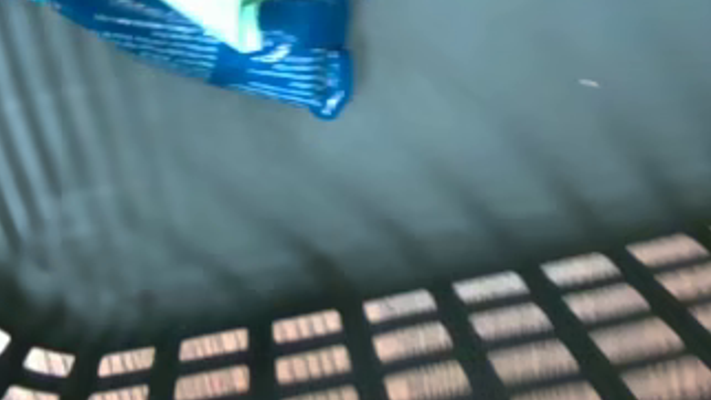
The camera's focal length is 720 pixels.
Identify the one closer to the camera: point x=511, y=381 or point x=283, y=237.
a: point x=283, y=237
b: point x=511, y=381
b
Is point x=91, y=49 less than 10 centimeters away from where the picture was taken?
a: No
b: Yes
a
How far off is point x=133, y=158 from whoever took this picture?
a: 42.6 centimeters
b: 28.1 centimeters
b
